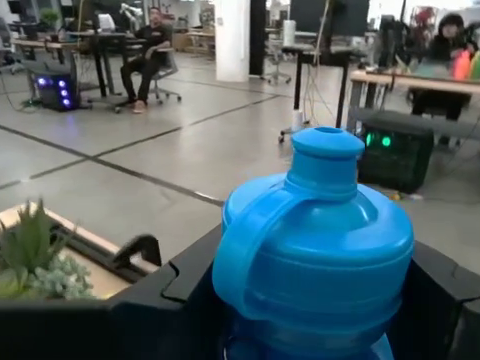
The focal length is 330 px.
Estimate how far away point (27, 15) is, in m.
4.941
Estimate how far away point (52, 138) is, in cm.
334.1
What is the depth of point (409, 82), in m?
2.479
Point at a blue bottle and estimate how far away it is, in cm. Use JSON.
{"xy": [312, 260], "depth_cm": 6.5}
